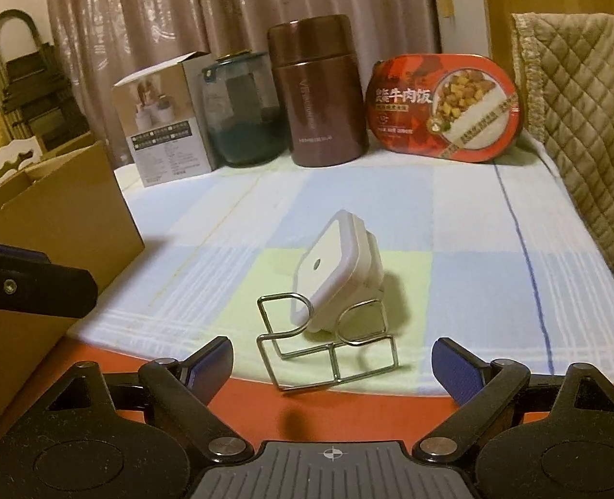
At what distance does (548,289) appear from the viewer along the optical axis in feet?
0.68

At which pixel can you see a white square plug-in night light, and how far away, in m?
(334, 275), 0.192 m

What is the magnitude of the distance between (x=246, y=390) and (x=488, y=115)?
14.39 inches

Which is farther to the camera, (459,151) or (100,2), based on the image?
(100,2)

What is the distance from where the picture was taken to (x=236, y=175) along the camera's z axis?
500 mm

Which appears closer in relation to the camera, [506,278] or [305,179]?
[506,278]

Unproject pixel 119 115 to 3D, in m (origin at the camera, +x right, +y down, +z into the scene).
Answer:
(-0.299, -0.210, 0.488)

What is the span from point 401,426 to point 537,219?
8.89 inches

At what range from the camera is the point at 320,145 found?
445 millimetres

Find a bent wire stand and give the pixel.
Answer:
(329,347)

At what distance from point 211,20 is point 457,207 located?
50.82 inches

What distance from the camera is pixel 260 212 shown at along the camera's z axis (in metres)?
0.39

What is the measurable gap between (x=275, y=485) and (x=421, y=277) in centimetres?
21.9

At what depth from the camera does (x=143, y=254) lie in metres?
0.37

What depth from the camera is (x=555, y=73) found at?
13.97 inches

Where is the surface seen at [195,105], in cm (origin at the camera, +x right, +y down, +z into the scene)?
(-16.6, -21.0, 48.3)

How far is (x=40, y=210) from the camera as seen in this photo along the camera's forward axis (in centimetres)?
25.0

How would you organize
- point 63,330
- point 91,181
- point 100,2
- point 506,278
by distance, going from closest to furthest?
1. point 506,278
2. point 63,330
3. point 91,181
4. point 100,2

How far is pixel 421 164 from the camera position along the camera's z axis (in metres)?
0.41

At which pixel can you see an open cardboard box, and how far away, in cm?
(44,231), 25.6 cm
